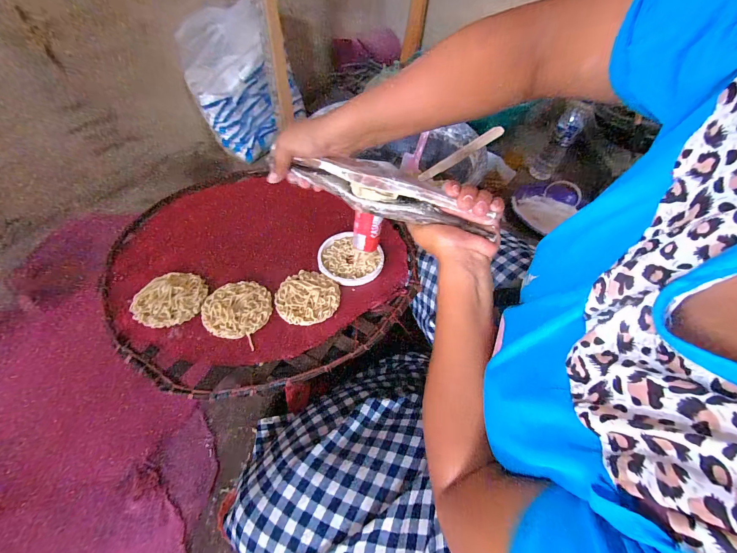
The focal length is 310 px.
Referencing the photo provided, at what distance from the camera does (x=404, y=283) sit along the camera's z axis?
0.41 meters

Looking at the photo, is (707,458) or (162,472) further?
(162,472)

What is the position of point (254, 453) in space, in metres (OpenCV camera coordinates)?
(-0.169, 0.262, 0.459)

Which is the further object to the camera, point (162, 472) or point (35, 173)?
point (35, 173)

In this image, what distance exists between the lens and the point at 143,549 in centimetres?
39.5

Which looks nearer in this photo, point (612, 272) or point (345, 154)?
point (612, 272)

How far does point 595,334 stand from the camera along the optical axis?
7.33 inches

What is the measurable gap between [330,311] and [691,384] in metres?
0.30

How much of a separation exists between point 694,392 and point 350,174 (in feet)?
1.01

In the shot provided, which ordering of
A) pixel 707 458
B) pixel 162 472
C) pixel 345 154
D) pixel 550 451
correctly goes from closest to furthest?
pixel 707 458, pixel 550 451, pixel 345 154, pixel 162 472

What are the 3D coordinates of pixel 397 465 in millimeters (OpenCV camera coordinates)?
(31, 205, 336)

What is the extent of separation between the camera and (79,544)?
1.289 ft

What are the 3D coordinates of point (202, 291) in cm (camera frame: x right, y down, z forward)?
(-20.3, 1.8, 37.9)

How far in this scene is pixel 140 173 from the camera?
0.79 metres

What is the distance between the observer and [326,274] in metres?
0.41

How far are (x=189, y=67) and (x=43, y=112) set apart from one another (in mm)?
304

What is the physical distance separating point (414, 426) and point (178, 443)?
1.181 ft

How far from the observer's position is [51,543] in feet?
1.28

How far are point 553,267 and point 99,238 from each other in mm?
940

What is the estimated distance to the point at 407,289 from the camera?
0.40 meters

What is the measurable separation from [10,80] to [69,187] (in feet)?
0.67

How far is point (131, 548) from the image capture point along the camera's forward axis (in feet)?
1.29

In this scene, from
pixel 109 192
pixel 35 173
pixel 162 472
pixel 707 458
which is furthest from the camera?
pixel 109 192
